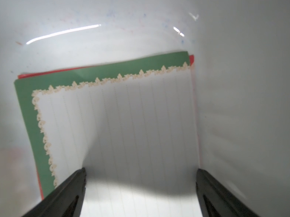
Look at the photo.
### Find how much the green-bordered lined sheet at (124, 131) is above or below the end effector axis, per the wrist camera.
Up 3 centimetres.

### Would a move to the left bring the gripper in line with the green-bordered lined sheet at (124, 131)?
Yes.

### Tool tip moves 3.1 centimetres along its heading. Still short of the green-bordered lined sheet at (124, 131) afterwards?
No.

